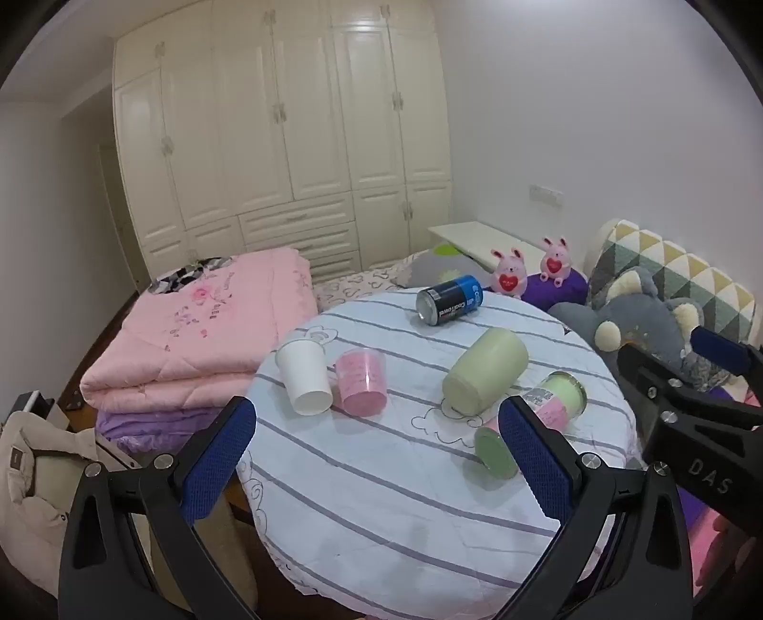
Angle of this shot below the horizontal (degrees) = 31 deg
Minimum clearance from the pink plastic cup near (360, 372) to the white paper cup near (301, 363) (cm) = 1.0 centimeters
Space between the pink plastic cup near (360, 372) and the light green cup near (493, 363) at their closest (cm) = 6.7 centimeters
